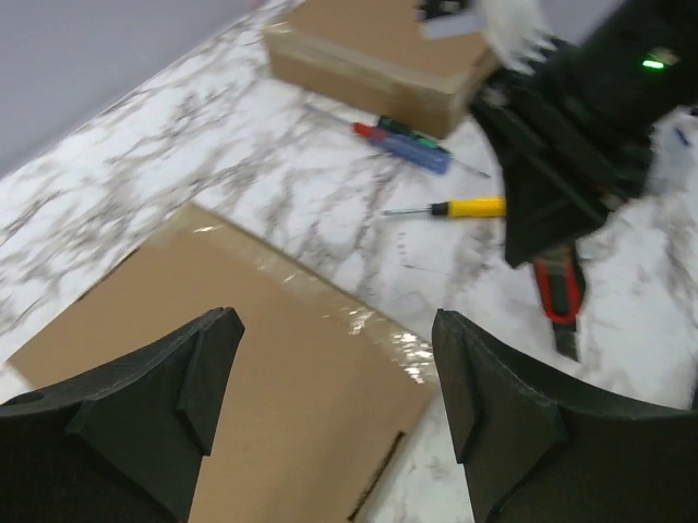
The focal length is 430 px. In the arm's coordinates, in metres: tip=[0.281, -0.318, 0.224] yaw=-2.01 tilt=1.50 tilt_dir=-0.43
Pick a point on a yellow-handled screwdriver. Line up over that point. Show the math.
Yellow-handled screwdriver: pixel (478, 207)
Going straight down, the gripper lands at: (347, 432)
Error right in the image ≈ 0.126 m
Error up in the image ≈ 0.226 m
Image right, in the arm's axes = (cos(yaw), sin(yaw)) = (cos(-2.01), sin(-2.01)) = (-0.425, -0.905)
Image up, in the arm's axes = (-sin(yaw), cos(yaw)) = (0.905, -0.425)
Move = error right × image right + error up × image up = 0.126 × (-0.425, -0.905) + 0.226 × (0.905, -0.425) = (0.151, -0.210) m
New position = tip + move = (0.281, -0.318) + (0.151, -0.210) = (0.432, -0.528) m
Distance to move = √(0.151² + (-0.210)²) = 0.259 m
Lined up already (within 0.02 m)? 0.259 ≥ 0.02, so no
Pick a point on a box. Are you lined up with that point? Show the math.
Box: pixel (360, 53)
Going straight down, the gripper lands at: (347, 432)
Error right in the image ≈ 0.011 m
Error up in the image ≈ 0.419 m
Image right, in the arm's axes = (cos(yaw), sin(yaw)) = (cos(-2.01), sin(-2.01)) = (-0.425, -0.905)
Image up, in the arm's axes = (-sin(yaw), cos(yaw)) = (0.905, -0.425)
Move = error right × image right + error up × image up = 0.011 × (-0.425, -0.905) + 0.419 × (0.905, -0.425) = (0.375, -0.188) m
New position = tip + move = (0.281, -0.318) + (0.375, -0.188) = (0.656, -0.506) m
Distance to move = √(0.375² + (-0.188)²) = 0.419 m
Lined up (within 0.02 m)? 0.419 ≥ 0.02, so no
